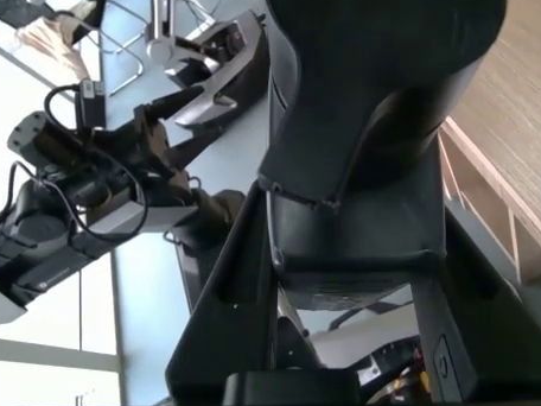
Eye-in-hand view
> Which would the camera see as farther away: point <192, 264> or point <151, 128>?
Point <192, 264> is the farther one.
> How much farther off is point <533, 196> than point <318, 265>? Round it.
That's about 36 centimetres.
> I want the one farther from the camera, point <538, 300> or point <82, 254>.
That would be point <538, 300>.
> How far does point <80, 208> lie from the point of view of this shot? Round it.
Depth: 53 centimetres.
